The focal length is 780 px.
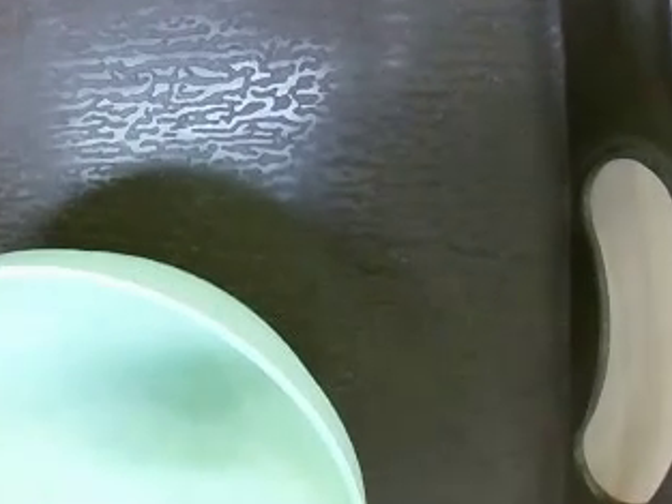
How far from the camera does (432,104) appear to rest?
164mm

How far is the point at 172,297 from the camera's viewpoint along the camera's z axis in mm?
127

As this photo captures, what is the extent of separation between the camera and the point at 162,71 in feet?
0.535

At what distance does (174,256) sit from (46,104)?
46 millimetres

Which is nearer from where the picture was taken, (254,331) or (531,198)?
(254,331)

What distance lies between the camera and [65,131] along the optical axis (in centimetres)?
16.8

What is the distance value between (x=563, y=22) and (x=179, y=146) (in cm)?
8.7

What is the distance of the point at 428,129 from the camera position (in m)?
0.165

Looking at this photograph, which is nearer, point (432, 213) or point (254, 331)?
point (254, 331)

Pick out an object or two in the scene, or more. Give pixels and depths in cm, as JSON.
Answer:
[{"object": "green bowl", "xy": [101, 485], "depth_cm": 18.1}]

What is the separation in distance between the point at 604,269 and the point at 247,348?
0.089 meters

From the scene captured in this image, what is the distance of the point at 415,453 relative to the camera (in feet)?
0.631

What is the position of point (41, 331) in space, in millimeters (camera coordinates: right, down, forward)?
(-65, 17, 163)

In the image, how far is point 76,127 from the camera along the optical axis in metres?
0.167

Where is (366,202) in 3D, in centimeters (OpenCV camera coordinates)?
(0.7, -1.1, 17.1)

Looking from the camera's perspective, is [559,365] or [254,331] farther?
[559,365]

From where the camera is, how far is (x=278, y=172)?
0.556 ft
